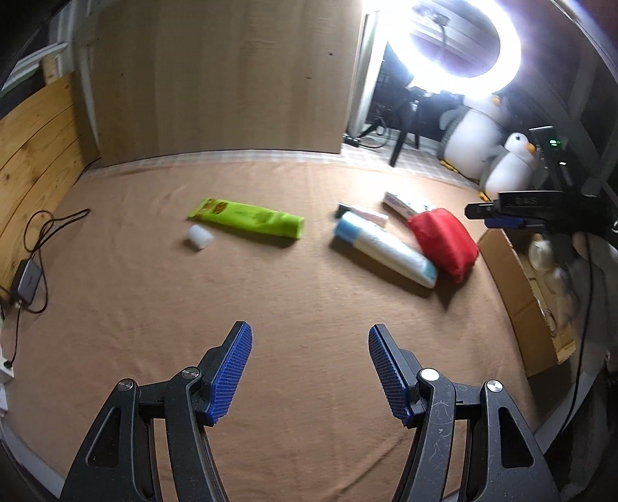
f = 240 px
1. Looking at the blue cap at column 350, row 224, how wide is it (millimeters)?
About 29mm.
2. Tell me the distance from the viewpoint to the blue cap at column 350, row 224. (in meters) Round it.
The depth is 0.28m.
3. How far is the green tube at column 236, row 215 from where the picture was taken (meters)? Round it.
Roughly 0.29m.
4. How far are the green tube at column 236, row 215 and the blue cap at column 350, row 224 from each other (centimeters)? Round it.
They're about 14cm apart.
